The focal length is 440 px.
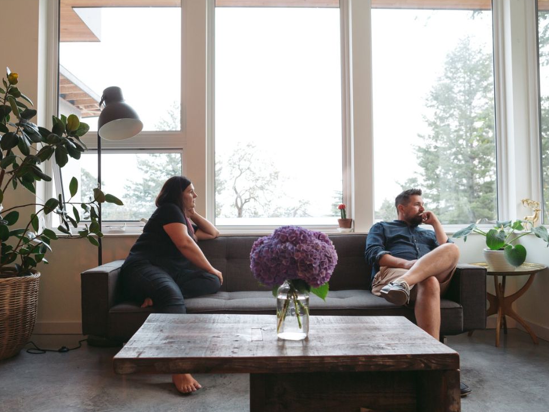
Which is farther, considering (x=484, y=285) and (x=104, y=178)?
(x=104, y=178)

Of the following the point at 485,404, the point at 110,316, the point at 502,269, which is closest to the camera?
the point at 485,404

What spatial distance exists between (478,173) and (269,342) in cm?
294

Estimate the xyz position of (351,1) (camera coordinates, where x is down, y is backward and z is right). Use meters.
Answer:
(-1.69, -3.64, 0.64)

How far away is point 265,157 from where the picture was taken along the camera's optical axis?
3737mm

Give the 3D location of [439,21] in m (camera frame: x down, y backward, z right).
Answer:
(-1.61, -3.84, 1.44)

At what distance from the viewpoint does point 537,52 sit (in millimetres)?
3608

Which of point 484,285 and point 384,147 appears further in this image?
point 384,147

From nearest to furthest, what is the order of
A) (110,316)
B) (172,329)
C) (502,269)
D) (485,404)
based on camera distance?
(172,329) → (485,404) → (110,316) → (502,269)

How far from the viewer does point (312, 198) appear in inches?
147

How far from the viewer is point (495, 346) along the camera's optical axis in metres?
3.03

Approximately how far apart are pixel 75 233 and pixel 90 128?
0.85 metres

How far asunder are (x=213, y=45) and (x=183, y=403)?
9.30 ft

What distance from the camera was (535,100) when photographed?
11.8 feet

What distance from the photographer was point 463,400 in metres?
2.13

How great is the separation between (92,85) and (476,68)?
329 centimetres

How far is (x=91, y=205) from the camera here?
10.2ft

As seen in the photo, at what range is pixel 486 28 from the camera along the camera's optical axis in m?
3.85

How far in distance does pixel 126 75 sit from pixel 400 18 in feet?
7.89

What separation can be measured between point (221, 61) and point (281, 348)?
9.53 ft

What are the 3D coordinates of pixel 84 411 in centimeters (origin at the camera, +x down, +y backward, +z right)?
(95, -201, -88)

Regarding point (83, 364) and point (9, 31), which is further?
point (9, 31)

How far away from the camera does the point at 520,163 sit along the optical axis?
11.7 feet
